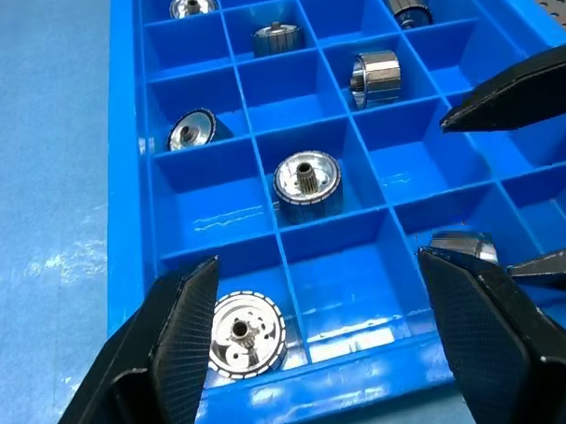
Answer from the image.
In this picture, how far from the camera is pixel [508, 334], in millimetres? Maybe 64 mm.
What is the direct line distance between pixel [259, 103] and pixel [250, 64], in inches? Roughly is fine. Around 1 in, point to point.
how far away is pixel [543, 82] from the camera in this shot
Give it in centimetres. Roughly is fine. About 13 cm.
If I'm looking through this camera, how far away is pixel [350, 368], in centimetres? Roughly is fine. Pixel [350, 368] sits about 11 cm away.
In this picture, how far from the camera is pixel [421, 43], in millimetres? Close to 227 mm.
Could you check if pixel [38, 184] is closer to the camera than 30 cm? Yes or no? yes
